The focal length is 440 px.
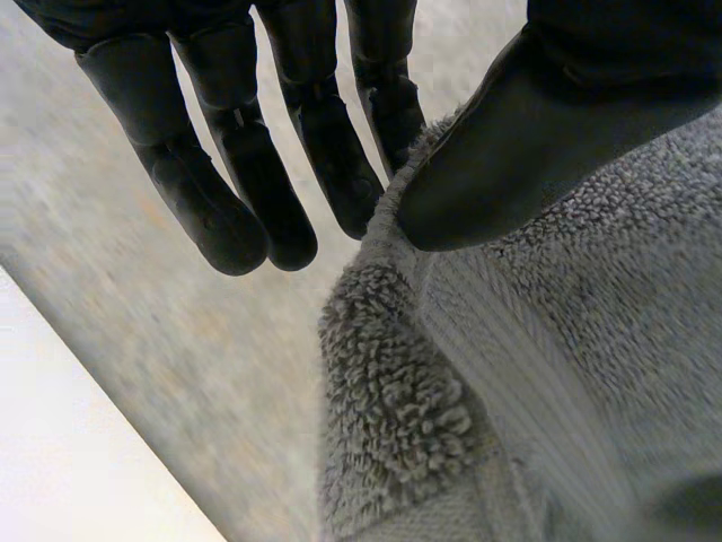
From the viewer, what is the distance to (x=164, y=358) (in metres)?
0.672

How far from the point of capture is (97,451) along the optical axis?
0.598 meters

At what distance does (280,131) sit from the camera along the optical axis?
0.712 meters

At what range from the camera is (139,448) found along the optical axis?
644 mm

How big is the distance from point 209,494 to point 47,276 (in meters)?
0.413

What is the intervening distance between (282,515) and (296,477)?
59mm

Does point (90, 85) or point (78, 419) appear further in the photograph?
point (90, 85)

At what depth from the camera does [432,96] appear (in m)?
0.731

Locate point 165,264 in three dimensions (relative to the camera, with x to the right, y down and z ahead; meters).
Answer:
(-0.305, -0.015, 0.683)

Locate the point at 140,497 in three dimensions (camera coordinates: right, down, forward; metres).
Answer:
(-0.301, 0.302, 0.595)

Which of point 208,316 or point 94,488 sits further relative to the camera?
point 208,316

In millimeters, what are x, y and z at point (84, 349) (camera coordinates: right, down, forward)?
(-422, 113, 667)

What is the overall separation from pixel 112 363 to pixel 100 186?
27.4 cm

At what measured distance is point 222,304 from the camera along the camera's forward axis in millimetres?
683

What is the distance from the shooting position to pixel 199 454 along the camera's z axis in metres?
0.662

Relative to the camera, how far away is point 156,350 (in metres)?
0.672

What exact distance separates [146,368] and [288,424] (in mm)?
232

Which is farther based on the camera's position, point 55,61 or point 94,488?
point 55,61

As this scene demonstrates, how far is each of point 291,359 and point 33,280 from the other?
0.414 m

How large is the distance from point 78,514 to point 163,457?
140 mm

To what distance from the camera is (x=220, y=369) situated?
0.674 metres
